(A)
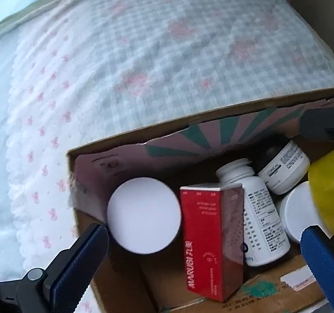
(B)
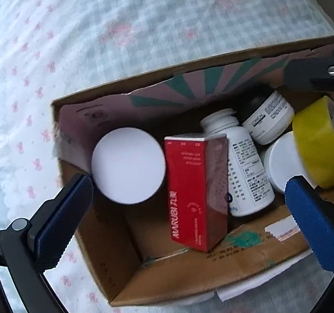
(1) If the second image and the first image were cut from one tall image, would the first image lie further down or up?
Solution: up
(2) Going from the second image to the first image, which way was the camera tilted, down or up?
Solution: up
